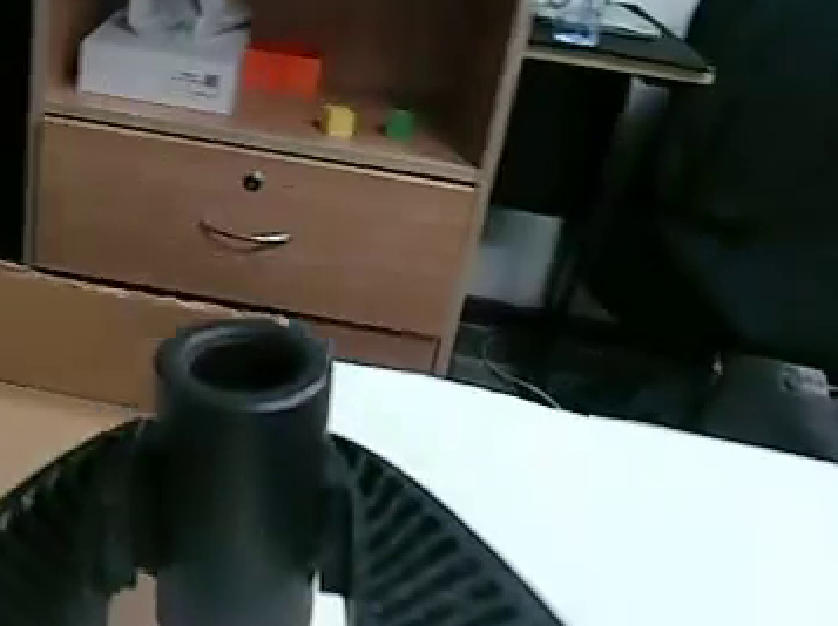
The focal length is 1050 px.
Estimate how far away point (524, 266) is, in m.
2.024
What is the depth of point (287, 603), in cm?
12.8
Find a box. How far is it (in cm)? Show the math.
Pixel: (123, 64)
Opposite edges: (80, 49), (238, 72)
Span in the image = sqrt((238 - 80)**2 + (72 - 49)**2) = 160 px
Real span ~ 20.7 cm
Distance = focal length * real span / span in the image = 1050 * 20.7 / 160 = 135.8 cm
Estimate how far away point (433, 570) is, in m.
0.105
